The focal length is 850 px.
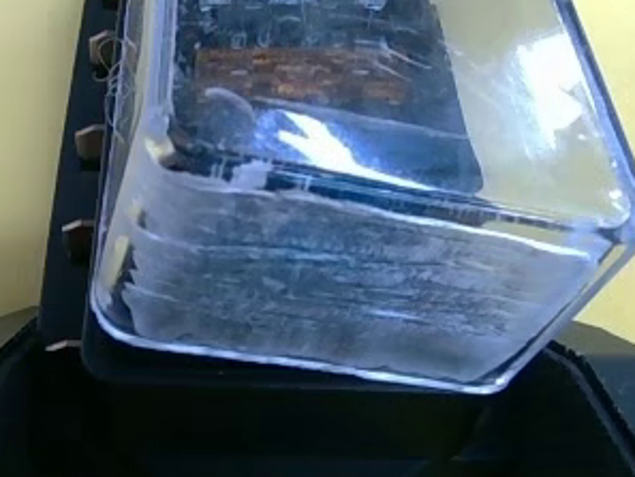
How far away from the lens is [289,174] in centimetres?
6.2

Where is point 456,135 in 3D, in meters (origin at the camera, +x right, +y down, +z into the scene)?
(0.011, -0.008, 0.069)

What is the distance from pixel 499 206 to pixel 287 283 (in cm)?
1.7

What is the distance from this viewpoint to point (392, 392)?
7.6 centimetres

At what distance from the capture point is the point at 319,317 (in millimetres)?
71

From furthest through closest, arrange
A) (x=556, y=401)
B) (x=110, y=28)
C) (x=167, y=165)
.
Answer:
(x=110, y=28) → (x=556, y=401) → (x=167, y=165)

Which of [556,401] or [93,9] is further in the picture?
[93,9]

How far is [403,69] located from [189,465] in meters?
0.041

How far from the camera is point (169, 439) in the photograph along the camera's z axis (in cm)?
7.8

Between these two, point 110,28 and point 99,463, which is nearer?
point 99,463

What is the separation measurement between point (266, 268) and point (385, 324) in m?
0.012

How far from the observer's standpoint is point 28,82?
4.97 inches

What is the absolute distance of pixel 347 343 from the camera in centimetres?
7.3

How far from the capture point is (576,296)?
70mm

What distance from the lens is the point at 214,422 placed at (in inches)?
3.03

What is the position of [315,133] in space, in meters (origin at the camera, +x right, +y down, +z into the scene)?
(0.000, -0.008, 0.065)

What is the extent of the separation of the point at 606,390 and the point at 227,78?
4.1 centimetres

